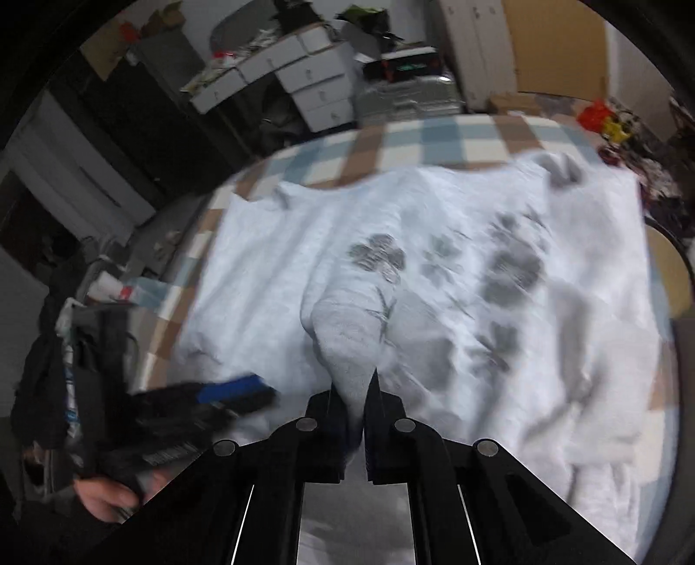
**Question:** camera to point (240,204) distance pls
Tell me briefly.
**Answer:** About 30.1 cm.

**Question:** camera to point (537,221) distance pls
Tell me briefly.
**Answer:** About 16.3 cm.

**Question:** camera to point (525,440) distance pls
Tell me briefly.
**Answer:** About 11.4 cm.

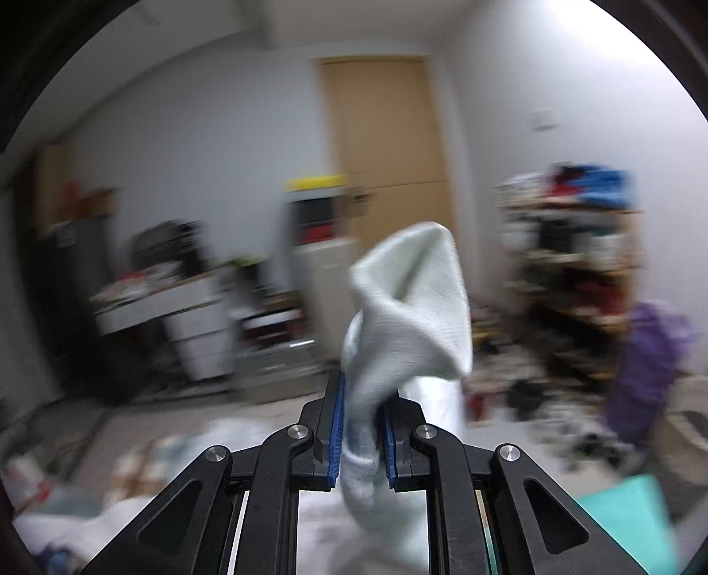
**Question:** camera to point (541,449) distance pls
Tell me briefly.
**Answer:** About 69.2 cm.

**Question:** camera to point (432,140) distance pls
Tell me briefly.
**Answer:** About 168.5 cm.

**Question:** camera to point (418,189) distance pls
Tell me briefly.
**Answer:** About 179.8 cm.

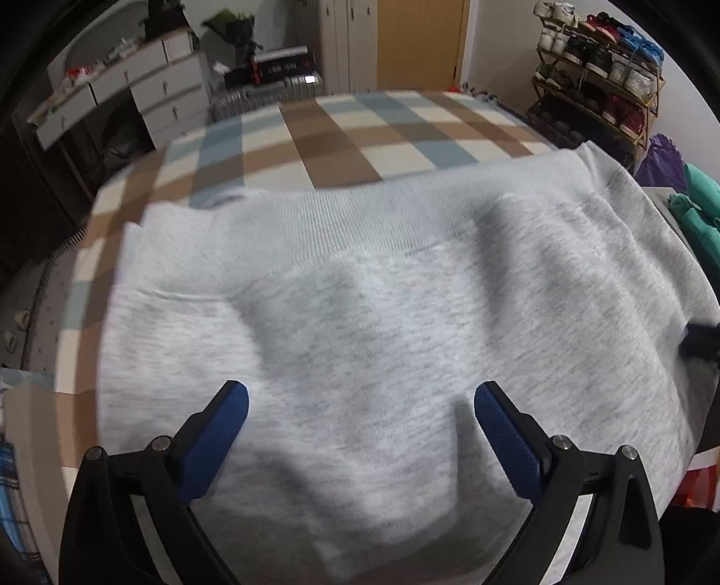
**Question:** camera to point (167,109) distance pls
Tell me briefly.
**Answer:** About 87.1 cm.

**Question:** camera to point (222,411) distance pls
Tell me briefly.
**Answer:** About 7.9 cm.

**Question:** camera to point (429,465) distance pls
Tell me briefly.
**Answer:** About 9.1 cm.

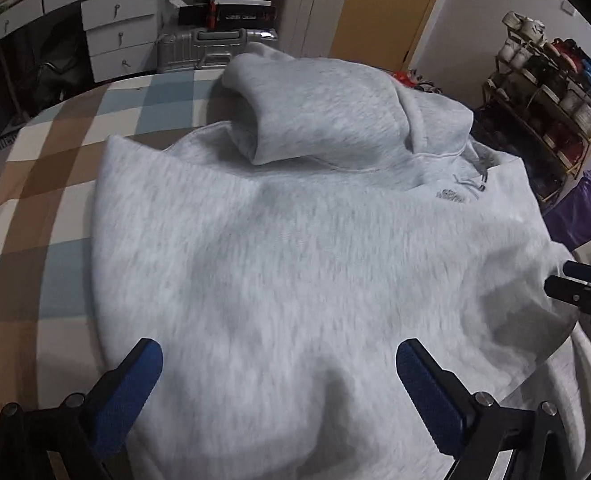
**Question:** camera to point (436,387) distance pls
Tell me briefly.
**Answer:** About 7.2 cm.

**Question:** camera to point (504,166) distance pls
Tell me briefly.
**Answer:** About 30.7 cm.

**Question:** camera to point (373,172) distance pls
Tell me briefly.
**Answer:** About 26.1 cm.

